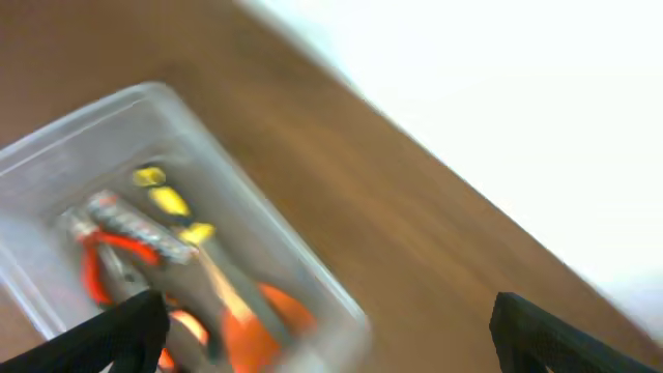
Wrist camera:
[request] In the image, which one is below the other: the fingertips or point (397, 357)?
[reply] point (397, 357)
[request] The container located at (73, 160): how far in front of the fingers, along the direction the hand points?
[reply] around 0.277 m
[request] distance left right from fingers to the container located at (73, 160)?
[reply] left: 0.288 m
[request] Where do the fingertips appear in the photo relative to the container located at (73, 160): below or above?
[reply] below
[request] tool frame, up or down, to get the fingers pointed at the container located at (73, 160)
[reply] down
